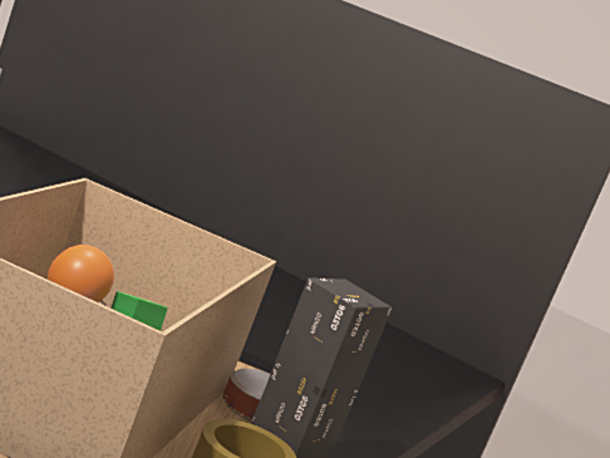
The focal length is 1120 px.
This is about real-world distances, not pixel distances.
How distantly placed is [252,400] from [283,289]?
58.2 centimetres

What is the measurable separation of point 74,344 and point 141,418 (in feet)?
0.298

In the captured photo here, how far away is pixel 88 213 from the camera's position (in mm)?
1371

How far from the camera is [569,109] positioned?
175.1cm

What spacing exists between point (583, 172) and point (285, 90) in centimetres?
53.1

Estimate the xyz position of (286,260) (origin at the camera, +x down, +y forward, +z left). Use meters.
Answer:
(0.055, 1.969, 0.032)

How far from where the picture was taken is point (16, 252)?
125.2 cm

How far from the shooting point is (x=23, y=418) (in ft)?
3.299

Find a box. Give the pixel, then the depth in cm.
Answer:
(320, 369), 115.4 cm

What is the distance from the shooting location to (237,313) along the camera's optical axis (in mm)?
1232

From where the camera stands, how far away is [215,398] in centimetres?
131.3

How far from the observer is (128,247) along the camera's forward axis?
53.73 inches

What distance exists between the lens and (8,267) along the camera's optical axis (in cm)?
98.8

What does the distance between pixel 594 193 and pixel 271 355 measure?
0.583 m

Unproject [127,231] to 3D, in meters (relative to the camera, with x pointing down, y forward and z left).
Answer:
(0.003, 1.362, 0.217)
